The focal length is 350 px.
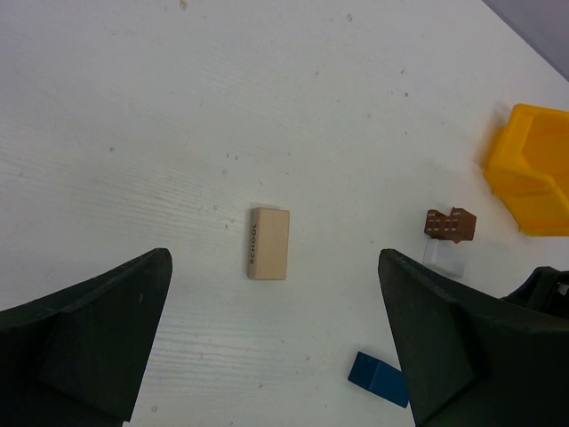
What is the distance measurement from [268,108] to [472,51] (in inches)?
13.88

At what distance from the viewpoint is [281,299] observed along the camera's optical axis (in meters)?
0.306

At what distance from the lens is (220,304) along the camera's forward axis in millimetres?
278

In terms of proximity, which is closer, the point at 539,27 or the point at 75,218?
the point at 75,218

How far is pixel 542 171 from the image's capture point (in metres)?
0.531

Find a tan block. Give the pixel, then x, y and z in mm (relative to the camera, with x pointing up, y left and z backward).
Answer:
(268,243), at (-22, 18, -289)

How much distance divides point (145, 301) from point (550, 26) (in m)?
0.748

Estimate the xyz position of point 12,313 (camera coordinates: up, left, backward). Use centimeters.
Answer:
(-2.2, 6.4, -7.9)

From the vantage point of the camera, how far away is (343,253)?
34.5 cm

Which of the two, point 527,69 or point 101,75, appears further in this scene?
point 527,69

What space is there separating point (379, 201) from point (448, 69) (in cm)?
22.3

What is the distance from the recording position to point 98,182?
238 mm

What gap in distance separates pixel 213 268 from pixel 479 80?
456 mm

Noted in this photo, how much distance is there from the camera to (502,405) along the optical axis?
68 mm

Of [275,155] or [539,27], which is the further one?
[539,27]

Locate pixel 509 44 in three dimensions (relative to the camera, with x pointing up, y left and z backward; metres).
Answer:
(0.270, -0.345, -0.537)

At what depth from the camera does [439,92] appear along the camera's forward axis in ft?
1.439

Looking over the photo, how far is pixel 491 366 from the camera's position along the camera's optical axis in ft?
0.223
